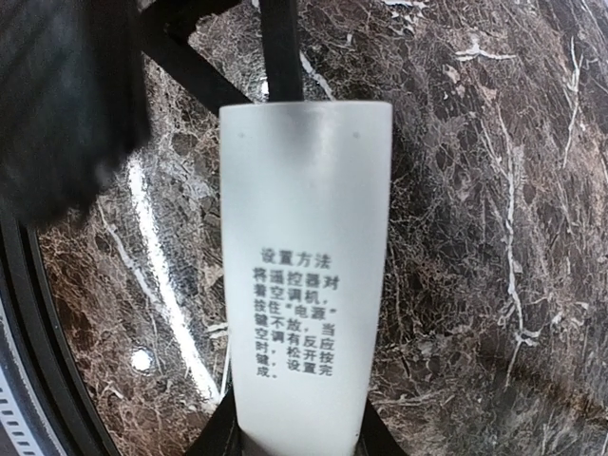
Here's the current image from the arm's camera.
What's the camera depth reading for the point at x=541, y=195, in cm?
21.3
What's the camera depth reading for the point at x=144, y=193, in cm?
19.3
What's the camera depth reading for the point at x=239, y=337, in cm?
6.3
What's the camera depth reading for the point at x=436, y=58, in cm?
20.8
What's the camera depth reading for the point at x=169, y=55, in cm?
9.0
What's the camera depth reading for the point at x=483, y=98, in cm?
21.0
